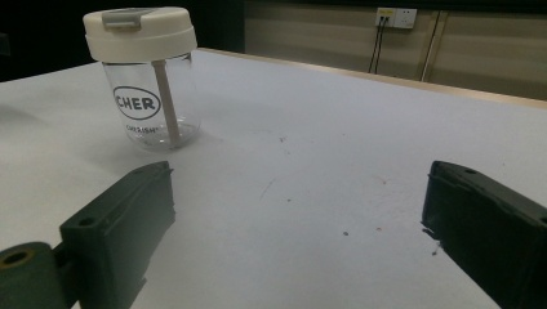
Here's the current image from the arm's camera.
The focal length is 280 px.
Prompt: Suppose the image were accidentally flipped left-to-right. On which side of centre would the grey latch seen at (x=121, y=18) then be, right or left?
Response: Right.

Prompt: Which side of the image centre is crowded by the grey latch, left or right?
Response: Left.

